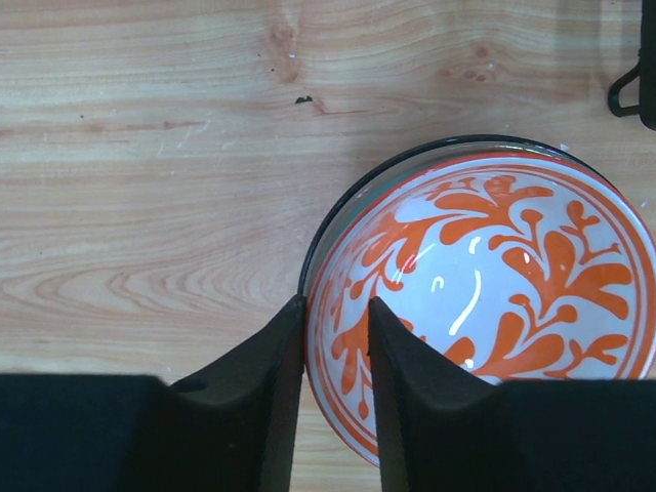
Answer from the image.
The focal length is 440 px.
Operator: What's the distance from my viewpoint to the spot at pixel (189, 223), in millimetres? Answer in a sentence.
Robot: Seen from the camera, the spot at pixel (189, 223) lies at a depth of 229 millimetres.
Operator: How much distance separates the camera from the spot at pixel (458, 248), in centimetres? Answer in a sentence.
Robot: The camera sees the spot at pixel (458, 248) at a depth of 17.2 centimetres.
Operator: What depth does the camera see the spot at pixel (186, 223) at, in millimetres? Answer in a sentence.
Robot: The camera is separated from the spot at pixel (186, 223) by 229 millimetres.
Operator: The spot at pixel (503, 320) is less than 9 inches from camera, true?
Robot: yes
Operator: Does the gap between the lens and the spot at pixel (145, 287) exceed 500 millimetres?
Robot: no
